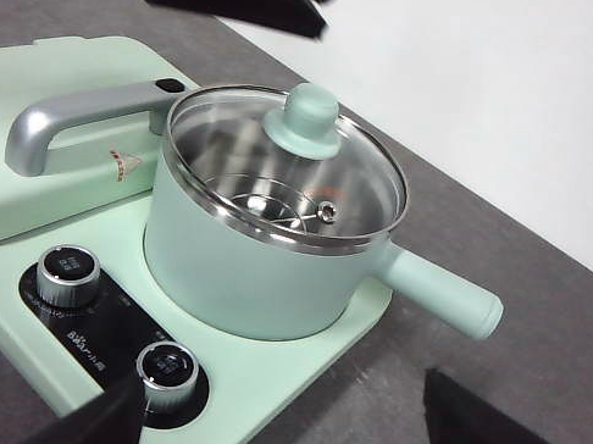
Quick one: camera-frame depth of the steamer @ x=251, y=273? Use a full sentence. By my estimate, the steamer @ x=251, y=273 is 308 millimetres from the camera.
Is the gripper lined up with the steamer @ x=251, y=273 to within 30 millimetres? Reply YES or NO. NO
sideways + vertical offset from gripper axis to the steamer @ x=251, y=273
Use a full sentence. The sideways and vertical offset from the gripper's axis to the steamer @ x=251, y=273 is 19 millimetres to the left and 48 millimetres down.
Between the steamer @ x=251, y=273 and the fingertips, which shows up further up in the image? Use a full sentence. In the image, the steamer @ x=251, y=273 appears further up.
